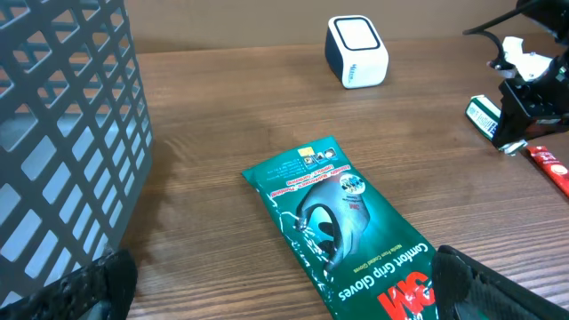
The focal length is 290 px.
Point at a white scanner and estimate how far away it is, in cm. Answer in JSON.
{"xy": [358, 51], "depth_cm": 49.9}
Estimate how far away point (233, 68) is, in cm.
56.1
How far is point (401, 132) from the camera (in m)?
0.450
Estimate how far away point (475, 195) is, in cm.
37.0
